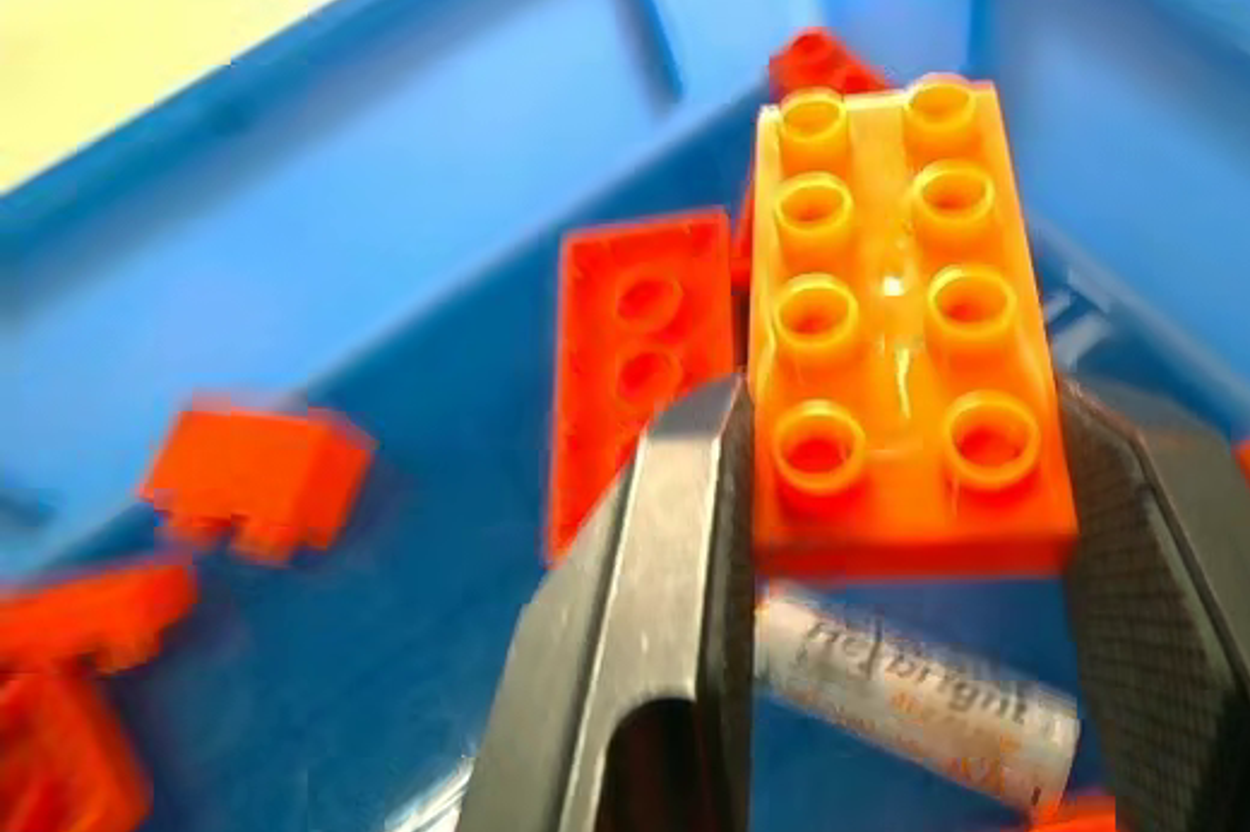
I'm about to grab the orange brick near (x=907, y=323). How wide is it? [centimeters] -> 2.9
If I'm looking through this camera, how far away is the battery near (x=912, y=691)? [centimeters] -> 12.6
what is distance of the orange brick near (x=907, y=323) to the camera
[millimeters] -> 96
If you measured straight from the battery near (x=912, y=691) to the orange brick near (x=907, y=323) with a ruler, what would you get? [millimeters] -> 58
